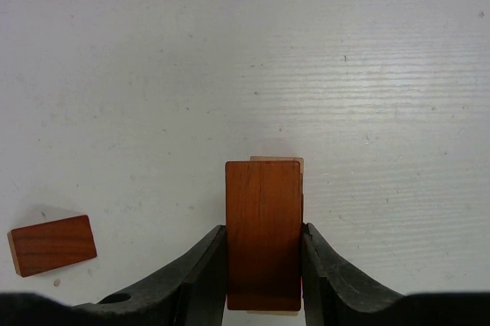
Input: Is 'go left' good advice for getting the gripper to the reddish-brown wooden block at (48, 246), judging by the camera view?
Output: Yes.
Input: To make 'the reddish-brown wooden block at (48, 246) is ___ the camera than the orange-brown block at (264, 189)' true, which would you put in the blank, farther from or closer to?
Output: Farther from.
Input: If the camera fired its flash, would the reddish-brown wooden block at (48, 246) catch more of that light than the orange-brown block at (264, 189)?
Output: No.
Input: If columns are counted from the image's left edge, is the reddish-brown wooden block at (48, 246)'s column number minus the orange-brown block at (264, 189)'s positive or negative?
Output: Negative.
